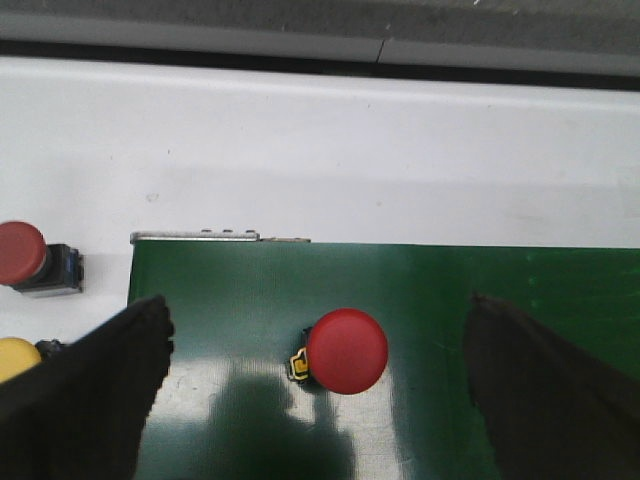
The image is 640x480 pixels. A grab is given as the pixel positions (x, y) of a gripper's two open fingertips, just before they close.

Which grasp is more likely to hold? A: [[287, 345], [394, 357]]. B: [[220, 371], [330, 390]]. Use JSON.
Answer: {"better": "A", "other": "finger_hits_object"}

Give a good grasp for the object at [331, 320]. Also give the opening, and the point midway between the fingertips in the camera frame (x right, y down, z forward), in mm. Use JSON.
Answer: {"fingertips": [[327, 293], [355, 414]], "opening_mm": 60, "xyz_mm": [10, 68, 250]}

